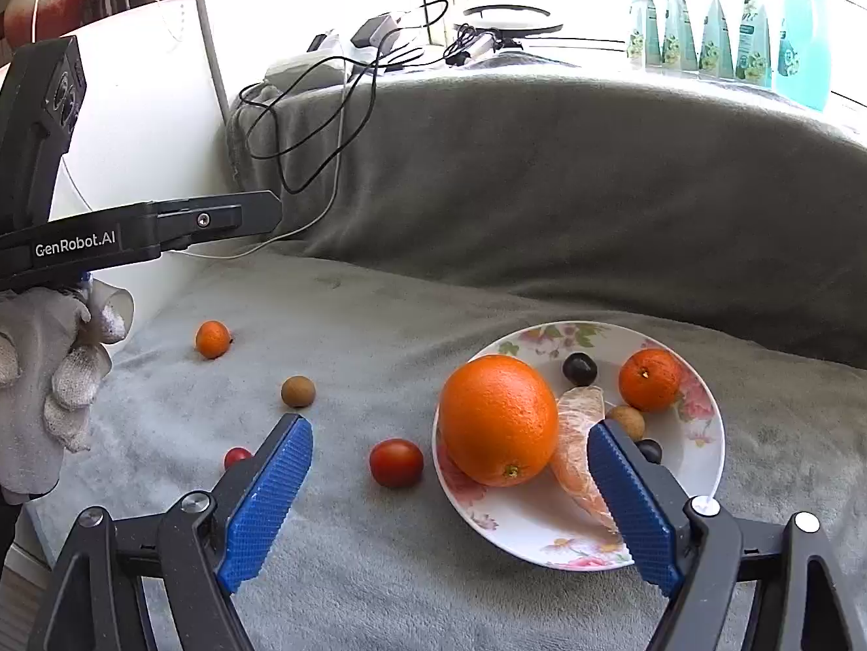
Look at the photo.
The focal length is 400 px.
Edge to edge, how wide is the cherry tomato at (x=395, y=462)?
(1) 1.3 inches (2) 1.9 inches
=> (1)
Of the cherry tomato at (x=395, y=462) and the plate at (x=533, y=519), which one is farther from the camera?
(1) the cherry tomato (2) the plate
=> (1)
